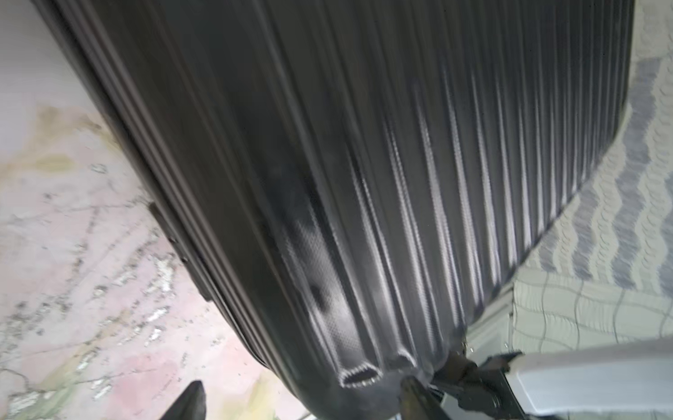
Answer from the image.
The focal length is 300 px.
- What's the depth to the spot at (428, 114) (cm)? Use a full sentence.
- The camera sees the spot at (428, 114) at a depth of 12.2 centimetres.
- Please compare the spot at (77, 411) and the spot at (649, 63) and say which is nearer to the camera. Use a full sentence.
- Depth-wise, of the spot at (77, 411) and the spot at (649, 63), the nearer is the spot at (77, 411).
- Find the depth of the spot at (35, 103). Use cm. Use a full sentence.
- In this image, the depth of the spot at (35, 103) is roughly 20.0 centimetres.
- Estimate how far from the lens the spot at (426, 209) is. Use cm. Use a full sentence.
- The scene depth at the spot at (426, 209) is 13.3 centimetres.
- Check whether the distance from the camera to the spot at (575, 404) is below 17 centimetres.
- No.
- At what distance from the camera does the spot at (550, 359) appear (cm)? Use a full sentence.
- The z-distance from the camera to the spot at (550, 359) is 38.4 centimetres.
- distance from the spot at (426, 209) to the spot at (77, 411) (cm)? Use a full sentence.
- The distance separating the spot at (426, 209) and the spot at (77, 411) is roughly 31.4 centimetres.
